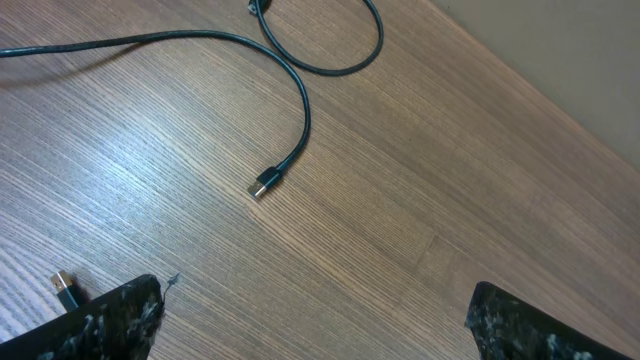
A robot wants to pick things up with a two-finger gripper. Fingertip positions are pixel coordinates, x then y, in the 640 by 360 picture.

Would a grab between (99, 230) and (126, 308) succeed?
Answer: No

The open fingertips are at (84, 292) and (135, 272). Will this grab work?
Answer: No

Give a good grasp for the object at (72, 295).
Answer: [[39, 300], [94, 275]]

